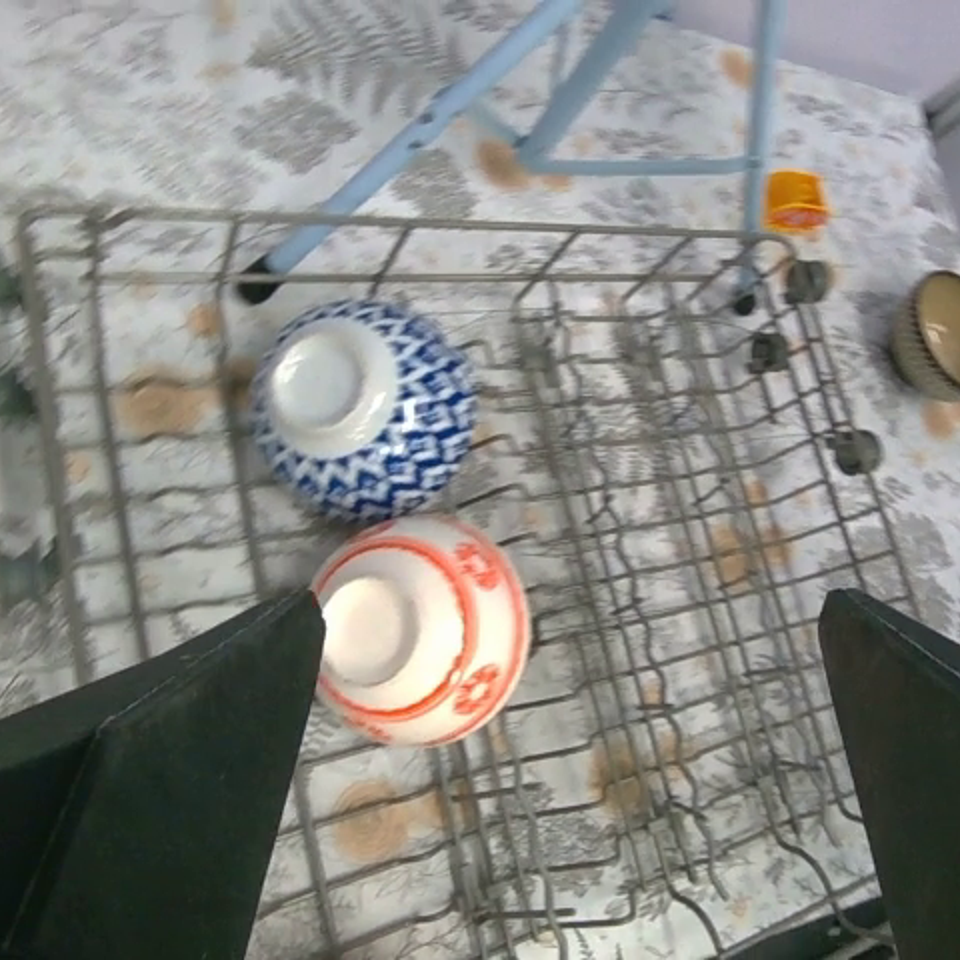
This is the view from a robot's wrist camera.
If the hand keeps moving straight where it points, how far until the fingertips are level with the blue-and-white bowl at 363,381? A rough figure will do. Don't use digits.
Eight inches
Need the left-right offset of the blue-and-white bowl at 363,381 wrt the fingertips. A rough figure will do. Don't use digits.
Left: four inches
